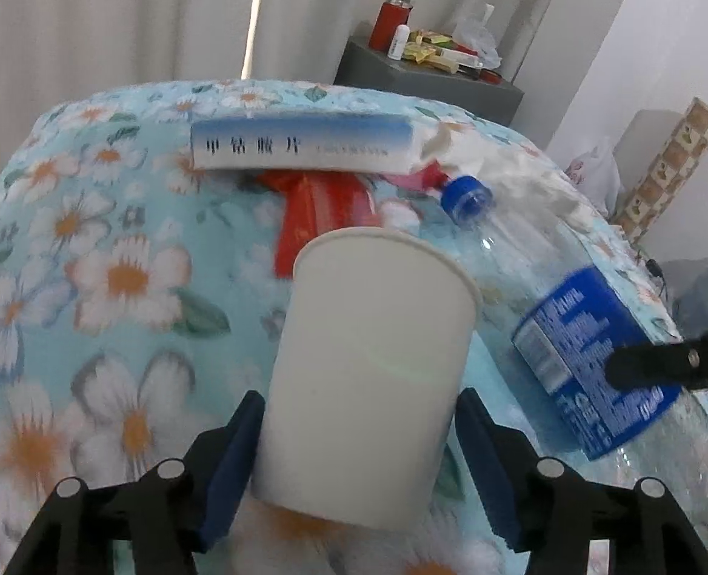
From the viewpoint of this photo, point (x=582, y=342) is 0.14 m away.
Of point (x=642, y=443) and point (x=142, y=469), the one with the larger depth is point (x=642, y=443).
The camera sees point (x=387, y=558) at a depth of 0.11 m.
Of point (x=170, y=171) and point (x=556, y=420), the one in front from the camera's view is point (x=556, y=420).
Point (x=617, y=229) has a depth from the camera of 1.21 m.
